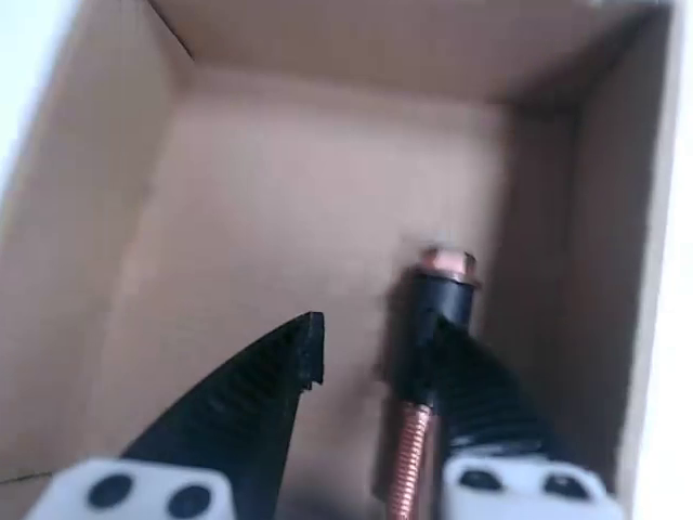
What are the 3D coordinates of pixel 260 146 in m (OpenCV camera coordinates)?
(-0.035, -0.042, 0.179)

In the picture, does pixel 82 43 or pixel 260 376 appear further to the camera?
pixel 82 43

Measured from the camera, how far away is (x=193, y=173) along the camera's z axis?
180mm

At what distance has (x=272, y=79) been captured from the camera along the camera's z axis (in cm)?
18.2

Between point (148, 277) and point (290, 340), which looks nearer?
point (290, 340)

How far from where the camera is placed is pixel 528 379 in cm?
14.9

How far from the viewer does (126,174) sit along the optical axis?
0.568ft

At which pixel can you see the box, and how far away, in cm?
(358, 49), 15.4 cm

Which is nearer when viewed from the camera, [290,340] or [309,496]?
[290,340]

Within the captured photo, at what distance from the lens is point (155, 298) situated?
171 mm

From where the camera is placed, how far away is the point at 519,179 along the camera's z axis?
6.43 inches

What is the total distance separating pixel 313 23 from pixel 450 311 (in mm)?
98

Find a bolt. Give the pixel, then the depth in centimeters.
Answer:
[406, 462], 14.2 centimeters

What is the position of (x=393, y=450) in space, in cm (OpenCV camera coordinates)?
(1.1, 5.8, 14.8)

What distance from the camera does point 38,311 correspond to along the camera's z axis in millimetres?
149

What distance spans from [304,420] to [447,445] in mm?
77

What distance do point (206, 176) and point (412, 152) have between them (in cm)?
7.5

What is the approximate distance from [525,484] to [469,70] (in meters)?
0.122

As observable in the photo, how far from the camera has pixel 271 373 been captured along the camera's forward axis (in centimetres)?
10.9
